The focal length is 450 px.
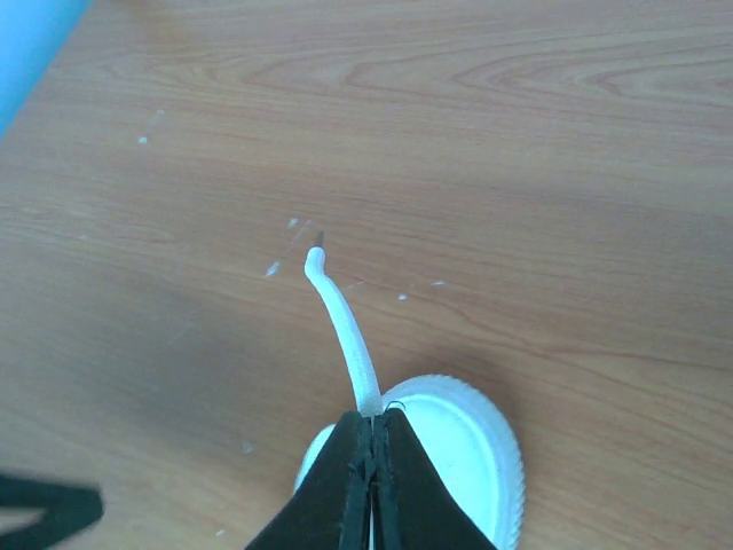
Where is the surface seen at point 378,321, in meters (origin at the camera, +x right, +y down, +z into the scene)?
(0.007, 0.030, 0.288)

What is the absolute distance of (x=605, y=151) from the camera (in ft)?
0.927

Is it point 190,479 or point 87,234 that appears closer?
point 190,479

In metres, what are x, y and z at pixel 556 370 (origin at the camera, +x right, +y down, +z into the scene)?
(0.104, 0.053, 0.245)

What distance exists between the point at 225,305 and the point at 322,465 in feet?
0.920

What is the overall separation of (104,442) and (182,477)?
0.242 feet

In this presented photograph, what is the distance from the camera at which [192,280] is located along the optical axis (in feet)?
1.138

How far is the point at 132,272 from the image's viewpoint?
0.370 metres

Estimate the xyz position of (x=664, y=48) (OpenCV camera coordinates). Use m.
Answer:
(0.199, -0.151, 0.296)

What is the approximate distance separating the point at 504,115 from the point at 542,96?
28mm

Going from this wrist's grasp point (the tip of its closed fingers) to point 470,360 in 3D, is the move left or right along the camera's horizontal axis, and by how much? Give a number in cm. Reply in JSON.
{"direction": "right", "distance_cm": 5.9}

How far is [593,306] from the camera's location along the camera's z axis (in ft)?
0.824

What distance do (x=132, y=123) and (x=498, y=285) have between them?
393 mm

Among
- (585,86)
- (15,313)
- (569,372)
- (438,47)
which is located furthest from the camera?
(15,313)

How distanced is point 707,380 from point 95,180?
501 millimetres

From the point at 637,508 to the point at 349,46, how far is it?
1.265 feet

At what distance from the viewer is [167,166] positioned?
40.5cm

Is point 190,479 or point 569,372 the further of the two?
point 190,479

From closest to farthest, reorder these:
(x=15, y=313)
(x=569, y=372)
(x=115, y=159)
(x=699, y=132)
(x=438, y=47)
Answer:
1. (x=569, y=372)
2. (x=699, y=132)
3. (x=438, y=47)
4. (x=15, y=313)
5. (x=115, y=159)

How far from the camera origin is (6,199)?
46.3 cm

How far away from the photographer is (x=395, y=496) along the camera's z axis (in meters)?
0.061

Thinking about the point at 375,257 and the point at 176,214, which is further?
the point at 176,214

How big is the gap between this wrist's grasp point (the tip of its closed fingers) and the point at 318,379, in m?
0.196

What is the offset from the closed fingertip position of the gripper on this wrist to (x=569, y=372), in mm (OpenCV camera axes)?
(109, 20, 148)

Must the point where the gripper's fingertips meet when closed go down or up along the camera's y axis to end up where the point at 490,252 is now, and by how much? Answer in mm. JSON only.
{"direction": "up", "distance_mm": 47}

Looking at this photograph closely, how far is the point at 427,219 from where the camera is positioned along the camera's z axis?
30.4 centimetres

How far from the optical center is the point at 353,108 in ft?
1.185
